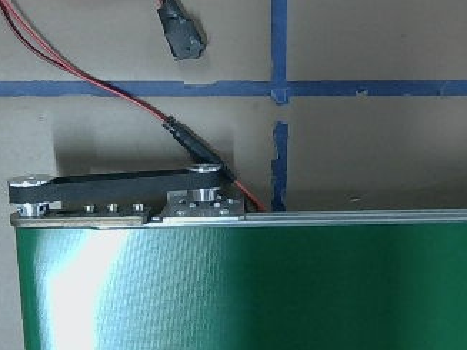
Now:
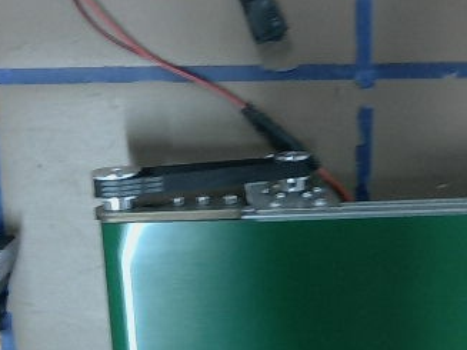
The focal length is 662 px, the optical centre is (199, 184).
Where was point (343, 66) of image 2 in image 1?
[260, 83]
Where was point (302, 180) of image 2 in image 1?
[212, 191]
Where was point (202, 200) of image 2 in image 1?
[111, 208]
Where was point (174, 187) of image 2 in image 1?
[87, 195]
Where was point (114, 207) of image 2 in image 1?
[28, 213]
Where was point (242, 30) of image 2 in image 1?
[163, 48]
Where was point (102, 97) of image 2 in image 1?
[31, 110]
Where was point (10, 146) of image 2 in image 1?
out of view
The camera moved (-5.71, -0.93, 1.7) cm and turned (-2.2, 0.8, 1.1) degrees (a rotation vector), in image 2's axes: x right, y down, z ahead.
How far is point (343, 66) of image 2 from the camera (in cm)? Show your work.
In image 1: (260, 83)
Lens distortion: small
With the camera's turn undone = (260, 83) rotated by (2.2, -0.8, -1.1) degrees = (249, 56)
Shift in x = 249 - 343 = -94 px
Pixels from centre = 249 - 199 = 50 px
Depth = (focal length · move right - pixels from centre · move ahead) / shift = (662 · (-5.71) - 50 · 1.7) / (-94) = (-3780.02 - 85) / (-94) = -3865.02 / (-94) = 41.1 cm
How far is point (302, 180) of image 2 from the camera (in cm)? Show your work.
In image 1: (212, 191)
Lens distortion: small
With the camera's turn undone = (212, 191) rotated by (2.2, -0.8, -1.1) degrees = (203, 165)
Shift in x = 203 - 302 = -99 px
Pixels from centre = 203 - 199 = 4 px
Depth = (focal length · move right - pixels from centre · move ahead) / shift = (662 · (-5.71) - 4 · 1.7) / (-99) = (-3780.02 - 6.8) / (-99) = -3786.82 / (-99) = 38.3 cm
